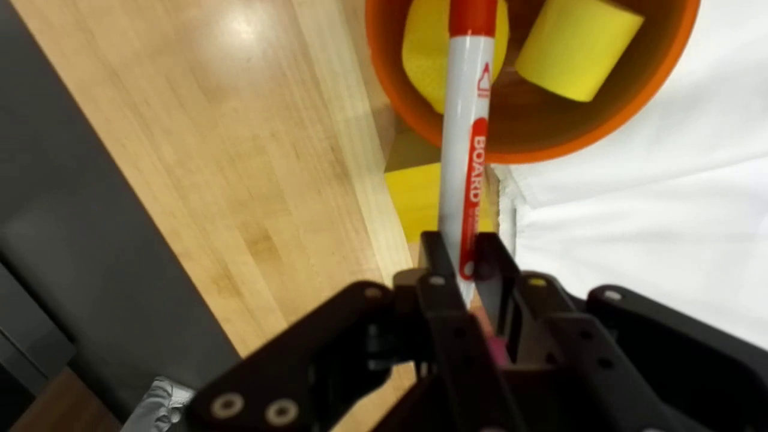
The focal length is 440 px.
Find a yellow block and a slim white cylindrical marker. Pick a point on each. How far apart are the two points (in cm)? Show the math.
Yellow block: pixel (585, 29), depth ≈ 16.8 cm
Slim white cylindrical marker: pixel (468, 72), depth ≈ 14.9 cm
Offset in the image plane ≈ 5.3 cm
Depth offset = 16.8 − 14.9 = 1.9 cm
Total distance = √(offset in the image plane² + depth offset²) = √(5.3² + 1.9²) = 5.6 cm
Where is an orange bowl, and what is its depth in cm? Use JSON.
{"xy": [545, 126], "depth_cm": 20.9}
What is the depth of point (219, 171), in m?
0.316
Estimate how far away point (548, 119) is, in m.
0.213
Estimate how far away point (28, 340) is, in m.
2.147
